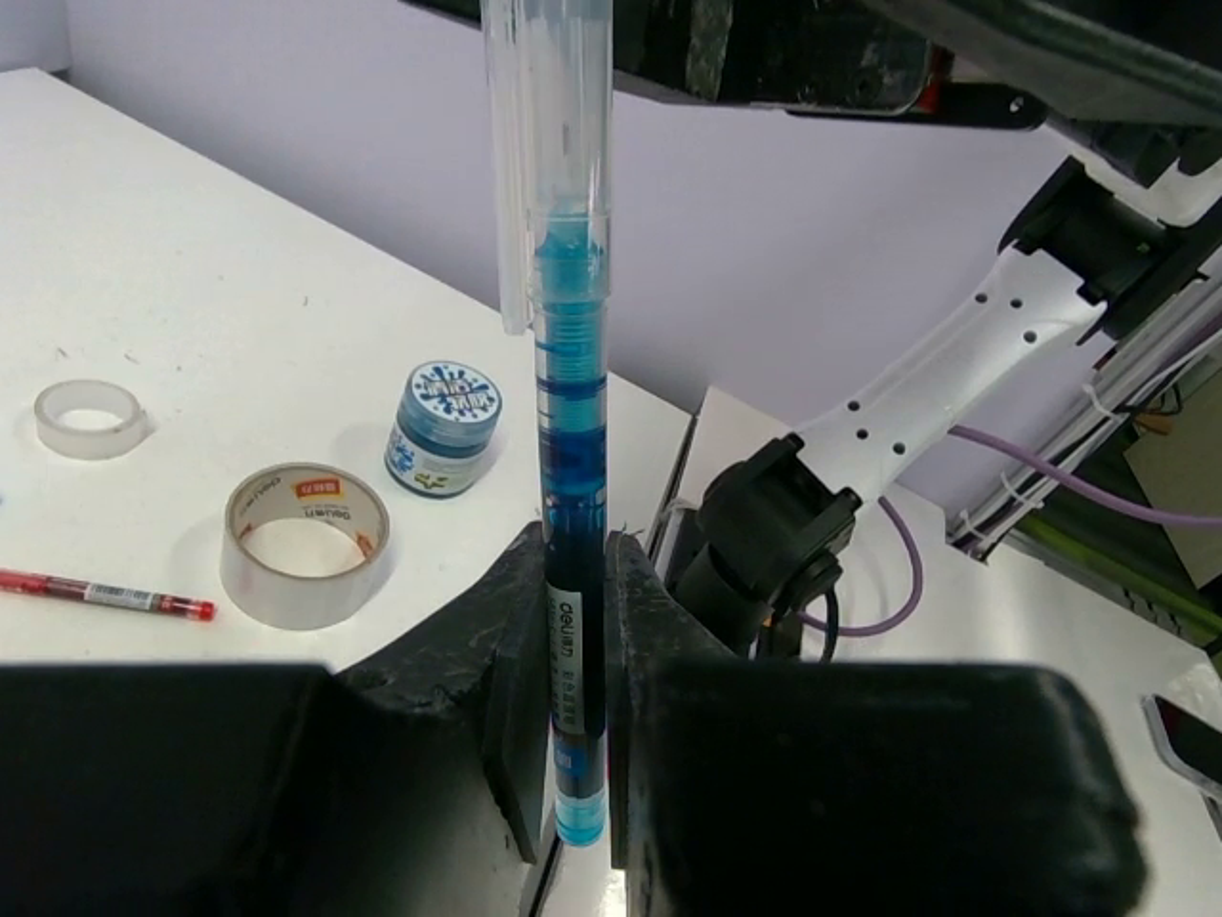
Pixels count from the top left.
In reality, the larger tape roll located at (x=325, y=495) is 8.0 cm wide.
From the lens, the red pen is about 36.2 cm away.
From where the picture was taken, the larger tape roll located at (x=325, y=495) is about 44.7 cm away.
